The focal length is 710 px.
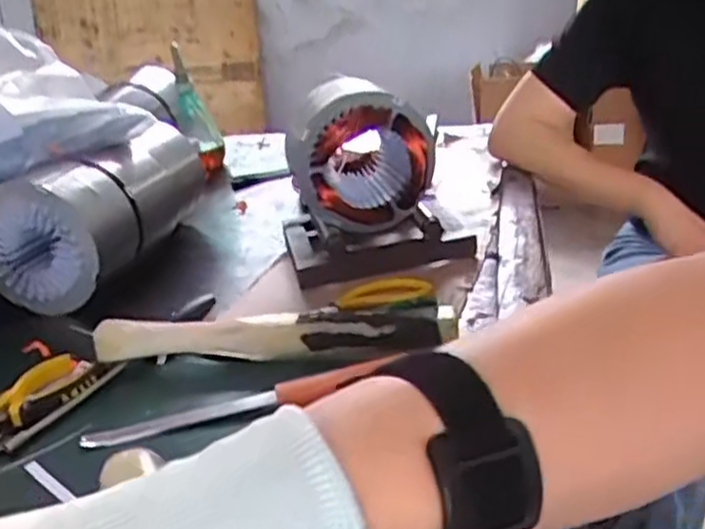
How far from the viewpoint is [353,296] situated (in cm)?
74.4

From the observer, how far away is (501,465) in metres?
0.201

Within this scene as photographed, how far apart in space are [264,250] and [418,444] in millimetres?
778

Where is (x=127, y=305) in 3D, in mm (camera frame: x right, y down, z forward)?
(-294, 54, 931)

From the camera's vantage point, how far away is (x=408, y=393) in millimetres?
206

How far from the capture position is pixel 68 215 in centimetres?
74.8

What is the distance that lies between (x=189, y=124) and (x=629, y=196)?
772 millimetres

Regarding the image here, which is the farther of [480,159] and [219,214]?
[480,159]

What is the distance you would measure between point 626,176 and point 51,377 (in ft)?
2.731

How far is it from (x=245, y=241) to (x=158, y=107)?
1.285ft

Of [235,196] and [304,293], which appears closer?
[304,293]

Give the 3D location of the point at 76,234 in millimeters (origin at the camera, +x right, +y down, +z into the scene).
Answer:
(-294, -32, 758)

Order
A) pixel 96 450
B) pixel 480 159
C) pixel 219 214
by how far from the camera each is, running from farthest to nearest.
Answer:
1. pixel 480 159
2. pixel 219 214
3. pixel 96 450

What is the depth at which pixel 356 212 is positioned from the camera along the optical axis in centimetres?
83.0

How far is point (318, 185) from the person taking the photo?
0.795m

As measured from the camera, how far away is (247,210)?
1.130 metres

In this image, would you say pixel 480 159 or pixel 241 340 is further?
pixel 480 159

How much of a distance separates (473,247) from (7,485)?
21.19 inches

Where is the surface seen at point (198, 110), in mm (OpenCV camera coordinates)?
(-280, -279, 1292)

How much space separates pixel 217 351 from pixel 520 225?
0.478 meters

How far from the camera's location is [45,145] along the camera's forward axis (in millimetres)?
817

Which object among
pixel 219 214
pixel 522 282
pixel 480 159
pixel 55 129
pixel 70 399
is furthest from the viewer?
pixel 480 159

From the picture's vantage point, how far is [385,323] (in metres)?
0.641
